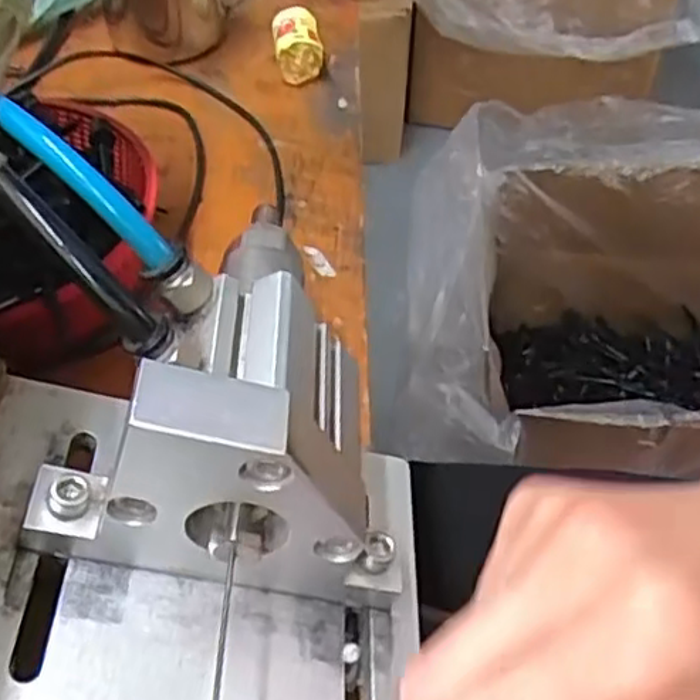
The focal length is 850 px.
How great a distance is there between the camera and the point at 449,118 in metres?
1.636

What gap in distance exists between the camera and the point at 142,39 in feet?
1.544

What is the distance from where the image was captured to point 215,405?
20.1 cm

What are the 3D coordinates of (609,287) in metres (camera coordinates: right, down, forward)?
(0.317, -0.076, 1.045)

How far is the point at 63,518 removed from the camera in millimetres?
228

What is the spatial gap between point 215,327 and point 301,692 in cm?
10.3

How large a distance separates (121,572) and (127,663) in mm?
25

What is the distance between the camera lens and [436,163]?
0.844 meters

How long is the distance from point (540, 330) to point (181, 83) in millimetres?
718

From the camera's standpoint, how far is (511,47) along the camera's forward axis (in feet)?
4.479

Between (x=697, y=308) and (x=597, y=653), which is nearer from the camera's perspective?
(x=597, y=653)

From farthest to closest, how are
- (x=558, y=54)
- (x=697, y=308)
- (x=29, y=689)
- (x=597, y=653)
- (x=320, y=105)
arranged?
(x=558, y=54) → (x=697, y=308) → (x=320, y=105) → (x=29, y=689) → (x=597, y=653)

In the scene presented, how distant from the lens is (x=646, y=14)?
1.496 metres

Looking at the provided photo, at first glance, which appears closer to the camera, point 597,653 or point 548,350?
point 597,653

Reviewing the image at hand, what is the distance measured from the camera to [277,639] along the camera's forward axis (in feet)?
0.792

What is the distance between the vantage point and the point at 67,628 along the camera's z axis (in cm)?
22.3

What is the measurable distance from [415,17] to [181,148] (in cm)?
109.7

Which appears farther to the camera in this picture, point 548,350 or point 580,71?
point 580,71

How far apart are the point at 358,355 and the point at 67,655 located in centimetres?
16.7

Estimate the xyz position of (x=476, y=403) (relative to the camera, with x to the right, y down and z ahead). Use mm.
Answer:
(105, 45, 711)

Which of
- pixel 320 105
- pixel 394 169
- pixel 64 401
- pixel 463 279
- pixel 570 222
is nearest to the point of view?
pixel 64 401

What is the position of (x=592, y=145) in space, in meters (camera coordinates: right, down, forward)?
(0.260, -0.219, 0.914)

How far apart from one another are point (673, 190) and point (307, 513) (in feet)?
2.574
